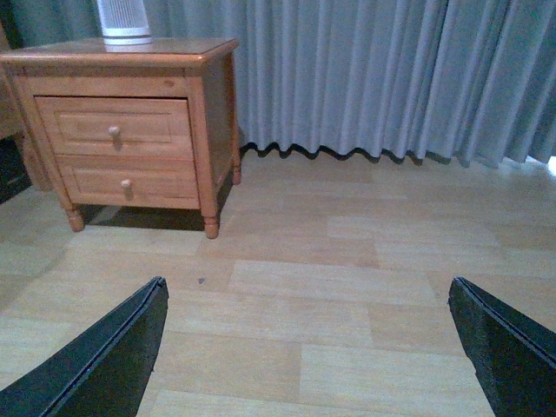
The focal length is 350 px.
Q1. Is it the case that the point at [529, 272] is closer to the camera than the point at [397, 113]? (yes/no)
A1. yes

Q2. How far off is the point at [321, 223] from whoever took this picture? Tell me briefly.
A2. 1099 mm.

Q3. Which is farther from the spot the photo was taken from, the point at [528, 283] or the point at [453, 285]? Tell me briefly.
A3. Probably the point at [528, 283].

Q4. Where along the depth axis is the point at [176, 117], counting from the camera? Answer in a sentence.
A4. I'd estimate 814 mm.

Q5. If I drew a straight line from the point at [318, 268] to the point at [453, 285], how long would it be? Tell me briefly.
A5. 821 mm or so.

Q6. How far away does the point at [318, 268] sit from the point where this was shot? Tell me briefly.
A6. Depth: 909 mm.

